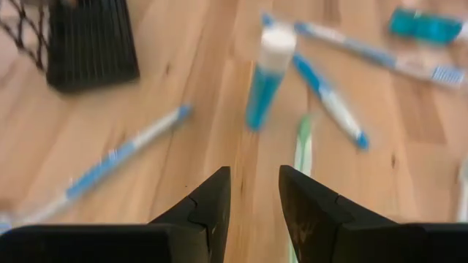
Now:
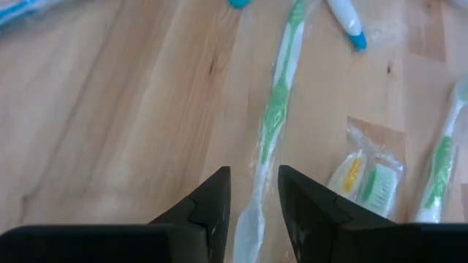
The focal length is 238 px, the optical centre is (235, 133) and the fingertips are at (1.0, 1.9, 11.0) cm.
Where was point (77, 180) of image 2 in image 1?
out of view
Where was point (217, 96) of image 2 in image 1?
[249, 213]
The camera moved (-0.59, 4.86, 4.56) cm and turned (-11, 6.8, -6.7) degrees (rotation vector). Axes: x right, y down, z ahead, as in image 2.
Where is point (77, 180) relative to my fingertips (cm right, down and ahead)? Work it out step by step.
Same point in image 1: out of view, so can't triangulate
Depth by eye ≈ 11.8 cm
Right of the camera ≈ -8.0 cm
Down from the camera ≈ 2.4 cm
Offset = (right, down, depth) - fingertips = (-8.0, 2.4, 11.8) - (1.0, 1.9, 11.0) = (-9.0, 0.5, 0.8) cm
Between the fingers? no
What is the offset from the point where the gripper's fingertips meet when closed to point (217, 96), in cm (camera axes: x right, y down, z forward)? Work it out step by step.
Same point in image 1: (249, 213)
Lens distortion: small
Without the rotation = (249, 213) rotated by (11, -6.8, 6.7) degrees = (214, 164)
Disparity in y = 164 - 96 = 68 px
Pixels from centre = 164 - 133 = 31 px
Depth = (focal length · move down - pixels from centre · move ahead) / disparity = (238 · 4.86 - 31 · 4.56) / 68 = (1156.68 - 141.36) / 68 = 1015.32 / 68 = 14.9 cm
Right of the camera = (x - centre x) · depth / focal length = (217 - 235) · 14.9 / 238 = -1.1 cm
Down from the camera = (y - centre y) · depth / focal length = (96 - 133) · 14.9 / 238 = -2.3 cm
Offset = (right, down, depth) - fingertips = (-1.1, -2.3, 14.9) - (1.0, 1.9, 11.0) = (-2.1, -4.2, 3.9) cm
Between the fingers? no
